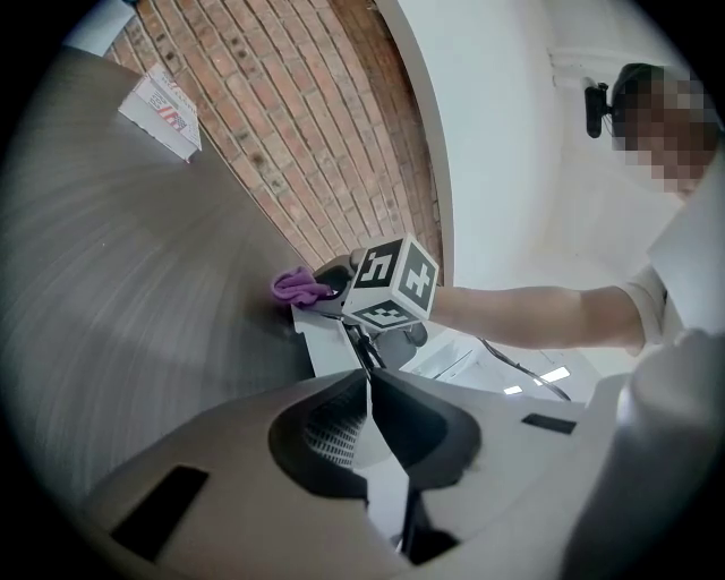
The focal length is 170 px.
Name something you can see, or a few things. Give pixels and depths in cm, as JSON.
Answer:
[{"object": "cloth", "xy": [297, 286], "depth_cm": 24.5}, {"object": "stove", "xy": [332, 350], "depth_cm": 23.9}]

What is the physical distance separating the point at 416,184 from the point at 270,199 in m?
0.607

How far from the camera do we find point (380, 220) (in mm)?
732

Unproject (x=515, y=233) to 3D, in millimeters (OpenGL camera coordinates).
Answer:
(1231, 415, -1088)

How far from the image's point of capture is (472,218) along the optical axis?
769 millimetres

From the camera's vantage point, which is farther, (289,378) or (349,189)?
(349,189)

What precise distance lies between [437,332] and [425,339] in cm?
18.5

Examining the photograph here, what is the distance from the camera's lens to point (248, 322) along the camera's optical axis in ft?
0.631

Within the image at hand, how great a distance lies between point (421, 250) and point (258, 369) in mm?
218

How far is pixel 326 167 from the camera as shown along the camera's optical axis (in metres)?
0.517

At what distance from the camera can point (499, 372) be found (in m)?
3.944

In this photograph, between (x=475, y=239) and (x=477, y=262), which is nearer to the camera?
(x=475, y=239)

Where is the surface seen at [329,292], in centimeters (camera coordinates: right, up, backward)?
(-5.4, -1.2, -25.9)

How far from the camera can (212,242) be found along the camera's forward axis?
0.195 meters

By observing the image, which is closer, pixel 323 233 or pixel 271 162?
pixel 271 162

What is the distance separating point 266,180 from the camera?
46.3 cm

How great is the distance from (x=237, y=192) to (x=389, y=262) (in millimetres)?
488

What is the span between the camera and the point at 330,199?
594mm
